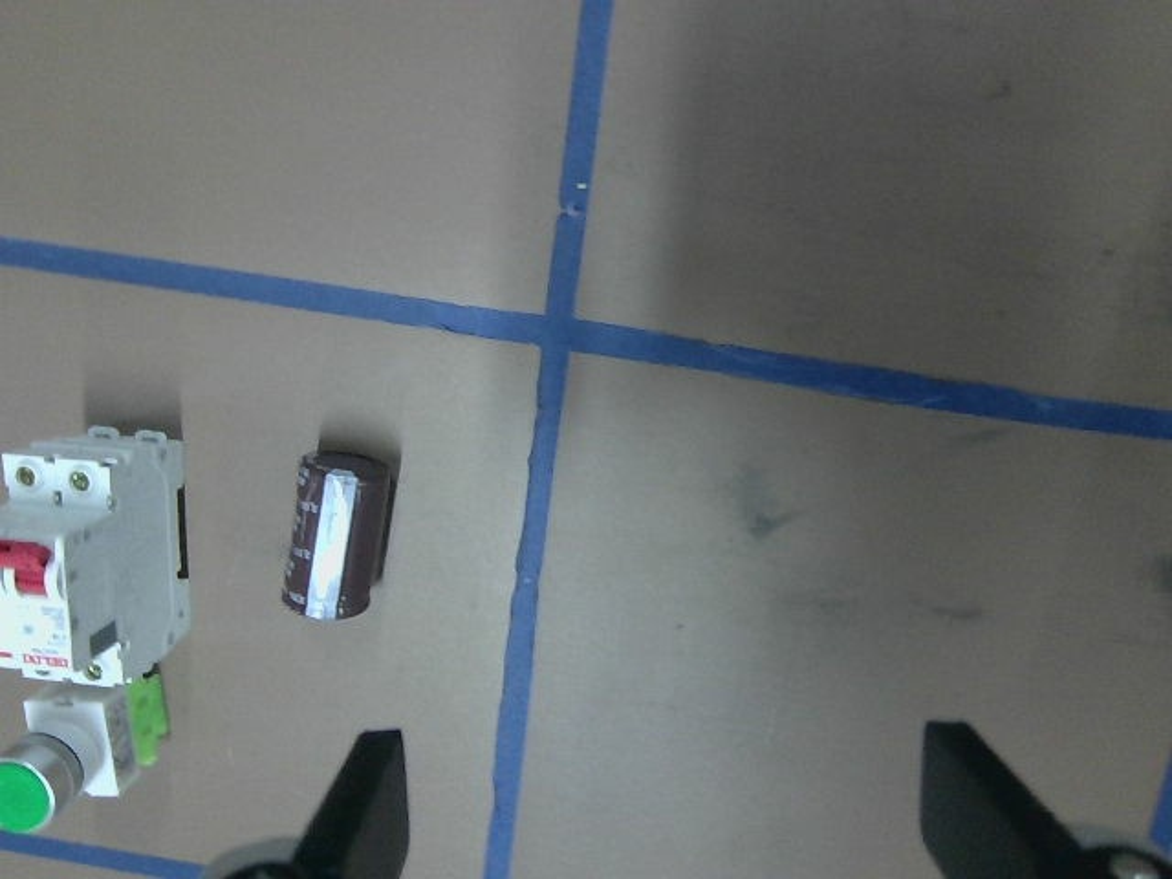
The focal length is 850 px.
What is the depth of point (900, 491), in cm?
28.8
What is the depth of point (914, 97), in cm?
26.2
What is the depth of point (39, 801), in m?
0.264
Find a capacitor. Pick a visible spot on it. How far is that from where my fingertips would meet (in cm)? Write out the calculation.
Where the fingertips would meet: pixel (656, 746), depth ≈ 16.0 cm
Capacitor: pixel (343, 486), depth ≈ 27.0 cm
Ahead = object depth − fingertip depth = 27.0 − 16.0 = 11.0 cm
Right of the fingertips ≈ -9.2 cm
Down from the fingertips ≈ -4.3 cm
Distance = √(ahead² + right² + down²) = √(11.0² + (-9.2)² + (-4.3)²) = 15.0 cm
